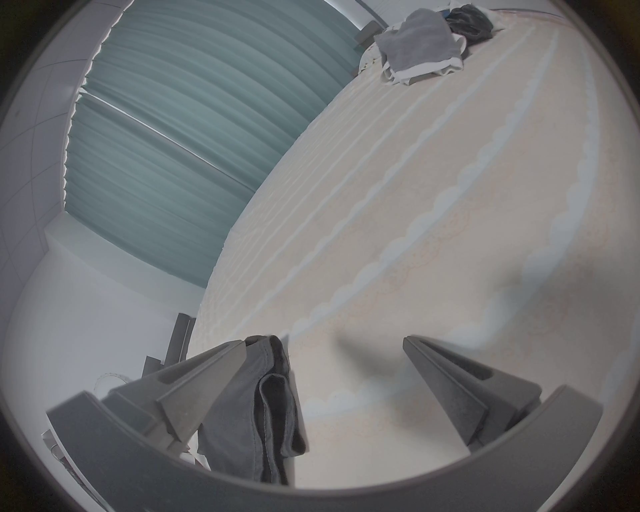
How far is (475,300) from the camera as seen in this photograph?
69 mm

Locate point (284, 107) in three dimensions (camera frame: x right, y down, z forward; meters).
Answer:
(-0.277, -1.187, 1.095)

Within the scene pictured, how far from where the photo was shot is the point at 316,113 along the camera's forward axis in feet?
3.819

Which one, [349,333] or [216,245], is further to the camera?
[216,245]

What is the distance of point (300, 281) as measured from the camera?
0.202 m

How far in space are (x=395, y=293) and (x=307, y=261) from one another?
0.120 m

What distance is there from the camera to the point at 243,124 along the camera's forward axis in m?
1.116

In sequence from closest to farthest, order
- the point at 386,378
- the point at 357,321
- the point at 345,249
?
the point at 386,378 → the point at 357,321 → the point at 345,249

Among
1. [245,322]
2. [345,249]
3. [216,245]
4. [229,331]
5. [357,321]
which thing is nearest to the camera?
[357,321]

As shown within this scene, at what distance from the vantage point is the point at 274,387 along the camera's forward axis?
126 millimetres

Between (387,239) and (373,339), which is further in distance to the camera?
(387,239)

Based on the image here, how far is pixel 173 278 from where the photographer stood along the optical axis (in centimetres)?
189.8

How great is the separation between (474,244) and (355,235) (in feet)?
0.334

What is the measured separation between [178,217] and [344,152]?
195.0 cm

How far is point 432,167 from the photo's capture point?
0.124 metres

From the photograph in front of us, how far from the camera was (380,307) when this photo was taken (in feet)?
0.369

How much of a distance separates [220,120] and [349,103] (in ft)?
3.979

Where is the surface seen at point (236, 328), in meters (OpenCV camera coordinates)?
(-0.157, 0.136, 0.294)

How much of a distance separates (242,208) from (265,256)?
1499 mm

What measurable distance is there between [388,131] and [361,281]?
21.6cm

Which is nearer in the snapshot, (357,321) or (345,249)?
(357,321)

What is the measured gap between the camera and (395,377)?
8.2cm

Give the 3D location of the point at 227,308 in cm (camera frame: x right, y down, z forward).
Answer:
(-23.2, 13.1, 39.5)
